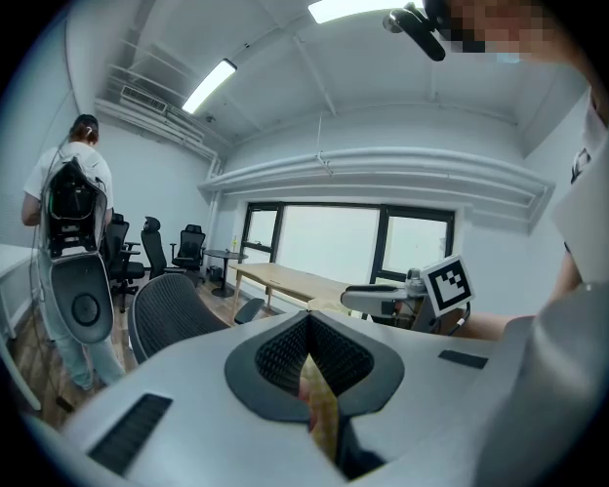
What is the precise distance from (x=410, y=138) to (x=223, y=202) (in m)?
3.84

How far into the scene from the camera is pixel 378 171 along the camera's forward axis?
1.45 meters

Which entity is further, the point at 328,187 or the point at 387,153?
the point at 328,187

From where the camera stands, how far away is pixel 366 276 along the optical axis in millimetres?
1962

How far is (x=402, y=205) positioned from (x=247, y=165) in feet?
9.63

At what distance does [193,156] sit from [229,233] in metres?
2.09

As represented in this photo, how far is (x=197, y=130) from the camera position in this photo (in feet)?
7.48

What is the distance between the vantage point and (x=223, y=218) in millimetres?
3216

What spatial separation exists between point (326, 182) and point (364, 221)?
78.0 cm

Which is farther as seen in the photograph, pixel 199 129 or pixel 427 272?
pixel 199 129

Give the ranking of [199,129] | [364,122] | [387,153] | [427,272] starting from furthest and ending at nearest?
[199,129] > [364,122] > [387,153] > [427,272]

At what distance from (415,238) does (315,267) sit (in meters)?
1.53

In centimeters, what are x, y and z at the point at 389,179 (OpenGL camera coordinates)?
(105.8, 80.2, -159.0)

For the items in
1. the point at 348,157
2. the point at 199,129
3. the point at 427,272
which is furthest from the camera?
the point at 199,129

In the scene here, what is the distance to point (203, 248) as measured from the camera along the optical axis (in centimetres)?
291.6

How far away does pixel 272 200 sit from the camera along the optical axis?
2.78 meters

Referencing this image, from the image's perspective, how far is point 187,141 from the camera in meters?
2.21

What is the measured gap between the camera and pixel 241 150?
296.2cm

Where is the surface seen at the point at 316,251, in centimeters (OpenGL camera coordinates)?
(19.8, -12.7, -237.9)

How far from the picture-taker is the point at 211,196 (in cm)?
331.1

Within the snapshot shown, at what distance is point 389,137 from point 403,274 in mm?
1828

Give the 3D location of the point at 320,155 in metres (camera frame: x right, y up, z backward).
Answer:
(0.169, 0.938, -1.428)

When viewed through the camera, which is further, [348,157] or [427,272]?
[348,157]
